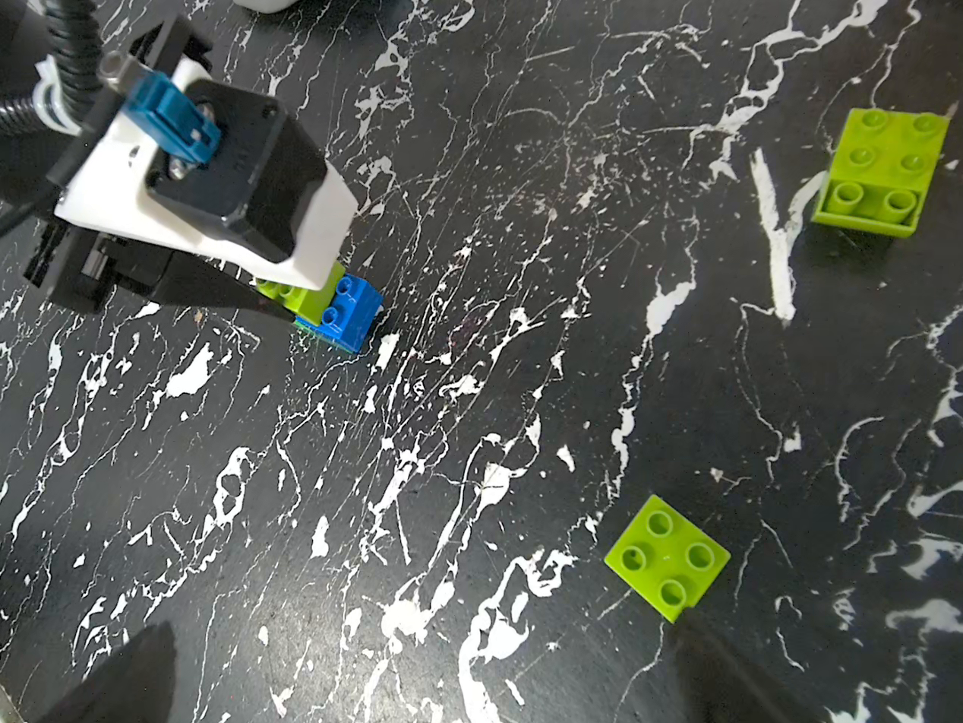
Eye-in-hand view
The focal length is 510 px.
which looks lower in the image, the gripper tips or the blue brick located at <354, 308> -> The gripper tips are lower in the image.
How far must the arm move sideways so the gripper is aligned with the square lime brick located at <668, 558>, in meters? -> It's 0.088 meters right.
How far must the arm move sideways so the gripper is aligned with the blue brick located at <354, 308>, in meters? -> It's 0.039 meters left.
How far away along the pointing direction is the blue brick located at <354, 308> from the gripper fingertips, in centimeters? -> 18.1 centimeters more.
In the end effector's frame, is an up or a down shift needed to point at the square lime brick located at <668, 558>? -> Go down.
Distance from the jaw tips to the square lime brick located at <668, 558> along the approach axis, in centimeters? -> Something like 7.7 centimeters.
